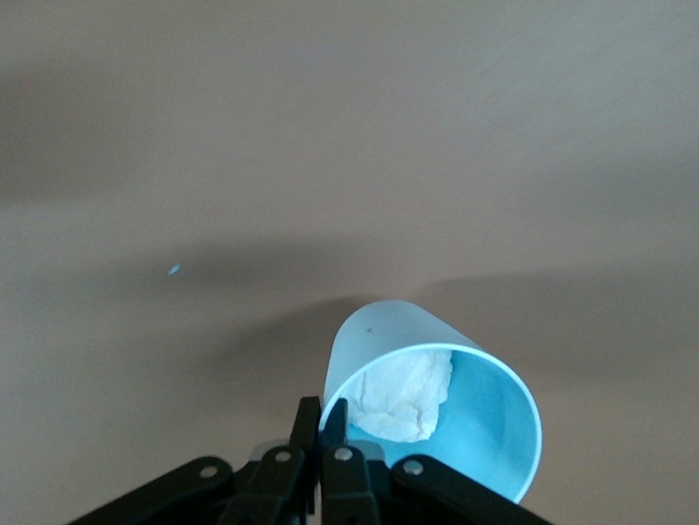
Which lies at the greater depth: the crumpled white wad at pixel (407, 399) or point (294, 229)?
point (294, 229)
Please report the distance between the lens and point (82, 18). (in cm) Leave out the unit.
24.2
How far off is the crumpled white wad at pixel (407, 399) from point (82, 18), in cm? Leave out the unit.
27.8
